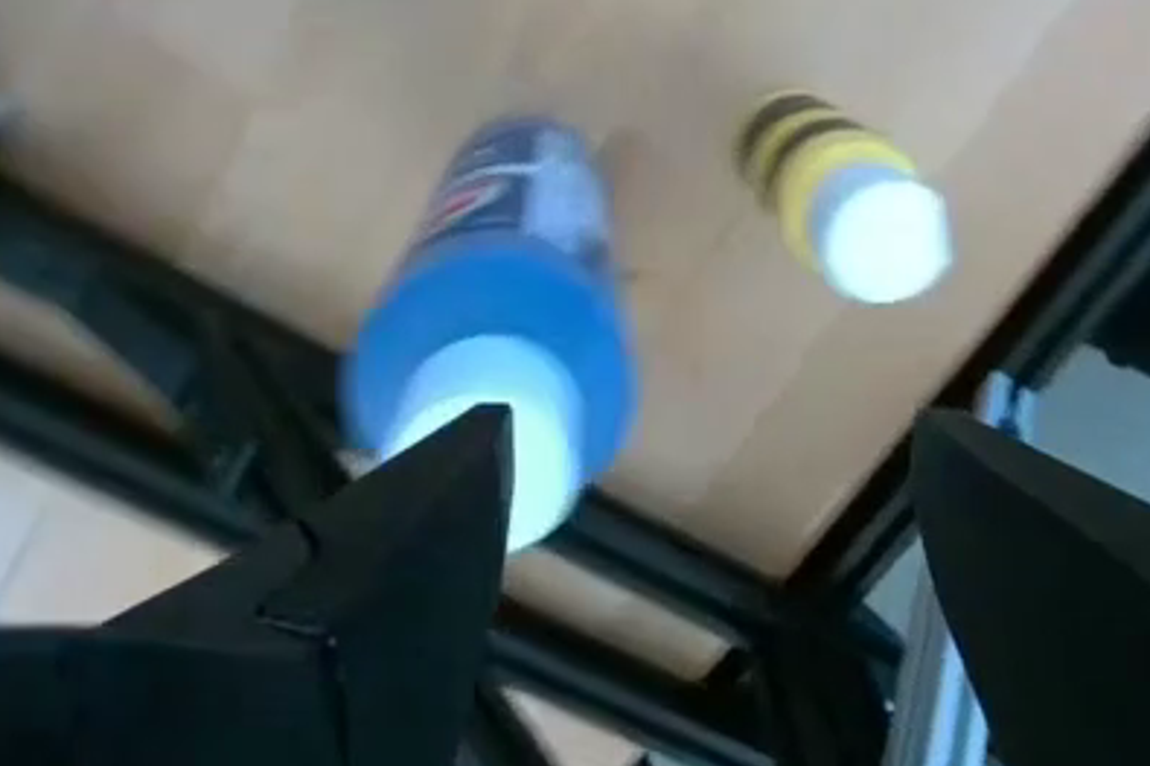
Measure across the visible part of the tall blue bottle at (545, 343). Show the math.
True size: about 4.7 cm
Opposite edges: (404, 262), (636, 395)
Size in pixels = sqrt((636 - 404)^2 + (395 - 262)^2) = 267 px
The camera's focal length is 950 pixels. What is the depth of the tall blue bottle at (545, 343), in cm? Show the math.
Distance = focal length * true size / size in pixels = 950 * 4.7 / 267 = 16.7 cm
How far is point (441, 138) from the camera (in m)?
0.282
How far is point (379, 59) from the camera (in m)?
0.273
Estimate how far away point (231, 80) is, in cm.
27.3
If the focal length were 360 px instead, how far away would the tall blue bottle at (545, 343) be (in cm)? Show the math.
Distance = focal length * true size / size in pixels = 360 * 4.7 / 267 = 6.3 cm
